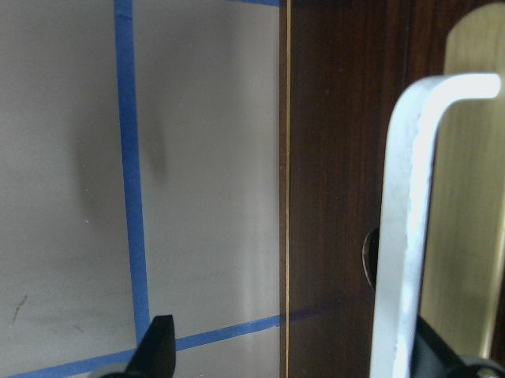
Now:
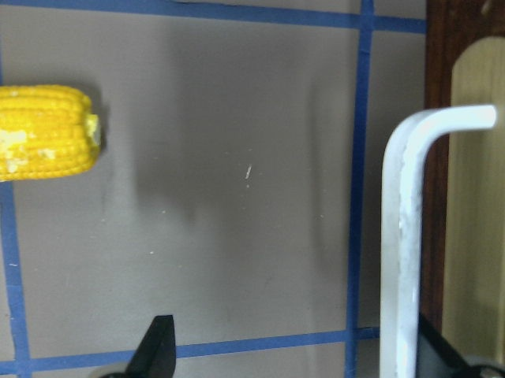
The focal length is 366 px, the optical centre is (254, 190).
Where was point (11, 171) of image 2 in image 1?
out of view
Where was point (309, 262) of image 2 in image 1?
[76, 277]
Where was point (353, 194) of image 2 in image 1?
[128, 192]
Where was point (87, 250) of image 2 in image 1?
out of view
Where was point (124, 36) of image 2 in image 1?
out of view
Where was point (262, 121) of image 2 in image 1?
out of view
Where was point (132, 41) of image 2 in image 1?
out of view
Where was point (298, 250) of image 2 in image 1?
[58, 264]
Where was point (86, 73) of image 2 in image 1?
out of view
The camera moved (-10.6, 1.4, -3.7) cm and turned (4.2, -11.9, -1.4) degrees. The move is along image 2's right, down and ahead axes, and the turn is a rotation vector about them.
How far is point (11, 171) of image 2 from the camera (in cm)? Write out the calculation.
Match in image 1: out of view, so can't triangulate
Estimated depth ≈ 19.3 cm
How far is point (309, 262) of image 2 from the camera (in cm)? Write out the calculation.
Match in image 1: (76, 277)
Lens distortion: small
Corrected for the turn = (76, 277) rotated by (-4.2, 11.9, 1.4) degrees = (158, 295)
Parallax in x = 158 − 309 = -151 px
Pixels from centre = 158 − 254 = -96 px
Depth = (focal length × move right − pixels from centre × move ahead) ÷ parallax = (366 × (-10.6) − (-96) × (-3.7)) ÷ (-151) = (-3879.6 − 355.2) ÷ (-151) = -4234.8 ÷ (-151) = 28.0 cm
